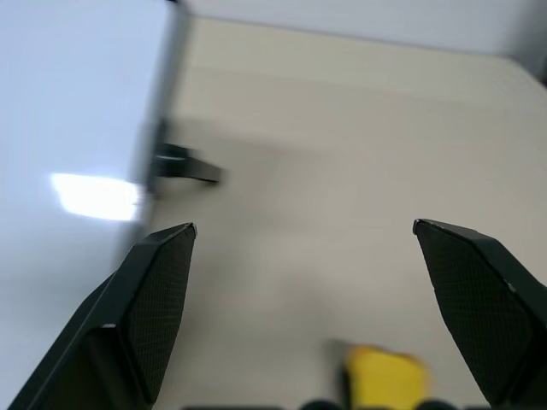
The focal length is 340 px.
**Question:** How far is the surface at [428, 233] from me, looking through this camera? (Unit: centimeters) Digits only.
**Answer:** 9.8

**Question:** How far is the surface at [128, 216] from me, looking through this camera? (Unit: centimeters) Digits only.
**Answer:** 14.9

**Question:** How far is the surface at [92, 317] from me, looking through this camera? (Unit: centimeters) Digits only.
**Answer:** 6.1

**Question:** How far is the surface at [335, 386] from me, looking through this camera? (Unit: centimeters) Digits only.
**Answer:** 16.5

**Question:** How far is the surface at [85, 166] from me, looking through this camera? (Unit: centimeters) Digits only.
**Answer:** 15.2

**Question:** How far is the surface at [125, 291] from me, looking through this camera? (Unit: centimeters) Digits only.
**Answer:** 6.5

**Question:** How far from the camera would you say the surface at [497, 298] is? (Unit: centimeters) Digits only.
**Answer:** 6.8

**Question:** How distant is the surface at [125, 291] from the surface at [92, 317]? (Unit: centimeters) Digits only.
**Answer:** 0.7

